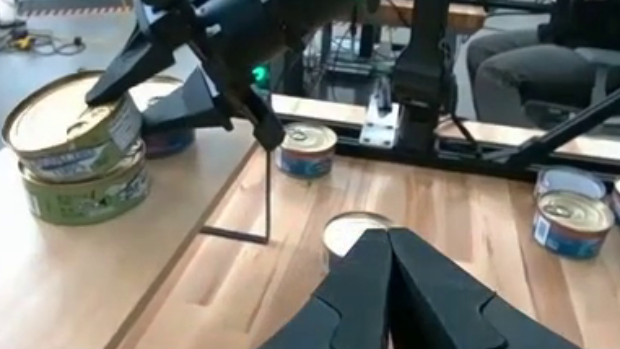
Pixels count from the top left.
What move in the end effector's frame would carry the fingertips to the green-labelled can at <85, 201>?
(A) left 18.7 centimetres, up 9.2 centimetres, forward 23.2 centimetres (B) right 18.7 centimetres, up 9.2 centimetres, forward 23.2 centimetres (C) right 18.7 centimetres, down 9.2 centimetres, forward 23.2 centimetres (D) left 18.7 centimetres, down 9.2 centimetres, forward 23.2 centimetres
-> D
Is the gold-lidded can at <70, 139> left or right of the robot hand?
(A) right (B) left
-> B
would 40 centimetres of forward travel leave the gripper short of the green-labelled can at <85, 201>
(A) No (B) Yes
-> A
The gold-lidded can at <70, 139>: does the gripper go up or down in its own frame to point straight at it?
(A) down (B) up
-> A
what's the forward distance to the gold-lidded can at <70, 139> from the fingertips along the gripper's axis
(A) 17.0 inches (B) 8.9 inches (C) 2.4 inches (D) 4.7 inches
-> B
